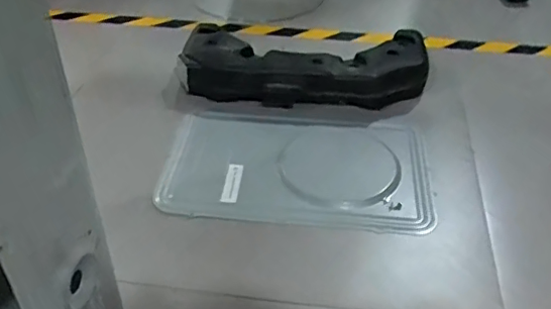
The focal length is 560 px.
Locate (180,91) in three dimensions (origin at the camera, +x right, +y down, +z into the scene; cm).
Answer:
(-19.4, -12.9, 114.9)

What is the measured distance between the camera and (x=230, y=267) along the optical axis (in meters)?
0.811

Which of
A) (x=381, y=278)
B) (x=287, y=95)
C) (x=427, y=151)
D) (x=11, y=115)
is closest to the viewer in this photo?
(x=11, y=115)

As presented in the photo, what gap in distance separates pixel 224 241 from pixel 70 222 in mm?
406

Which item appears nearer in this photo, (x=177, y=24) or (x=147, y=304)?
(x=147, y=304)

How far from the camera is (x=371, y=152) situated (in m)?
1.014

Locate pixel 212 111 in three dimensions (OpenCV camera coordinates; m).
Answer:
(-0.127, -0.086, 1.137)

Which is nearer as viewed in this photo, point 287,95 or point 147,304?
point 147,304

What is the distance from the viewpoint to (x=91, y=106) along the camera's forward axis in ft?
3.774

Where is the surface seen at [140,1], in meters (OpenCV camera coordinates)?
(-0.358, -0.407, 1.497)

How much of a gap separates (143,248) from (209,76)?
421 millimetres

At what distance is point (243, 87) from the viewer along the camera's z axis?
43.25 inches

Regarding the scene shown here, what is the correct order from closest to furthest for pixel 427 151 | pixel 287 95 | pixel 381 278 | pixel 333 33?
pixel 381 278, pixel 427 151, pixel 287 95, pixel 333 33

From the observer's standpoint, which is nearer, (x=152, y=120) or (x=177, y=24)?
(x=152, y=120)

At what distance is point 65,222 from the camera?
0.421 m

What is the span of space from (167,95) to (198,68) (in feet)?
0.289

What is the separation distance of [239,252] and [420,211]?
303 mm

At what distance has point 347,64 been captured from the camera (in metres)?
1.107

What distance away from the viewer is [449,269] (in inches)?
32.54

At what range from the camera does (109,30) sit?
1.433 m

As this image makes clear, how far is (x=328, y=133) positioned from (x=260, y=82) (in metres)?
0.165

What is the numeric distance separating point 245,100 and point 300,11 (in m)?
0.575

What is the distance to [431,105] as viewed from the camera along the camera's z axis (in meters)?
1.144
